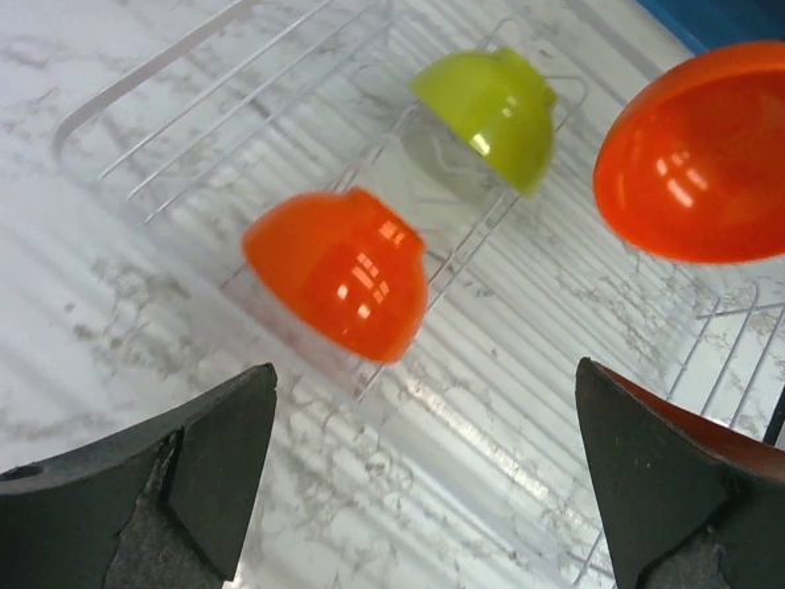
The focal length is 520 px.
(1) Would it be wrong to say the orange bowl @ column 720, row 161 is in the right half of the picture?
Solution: No.
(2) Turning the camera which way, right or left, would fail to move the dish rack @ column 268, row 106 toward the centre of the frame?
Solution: Right.
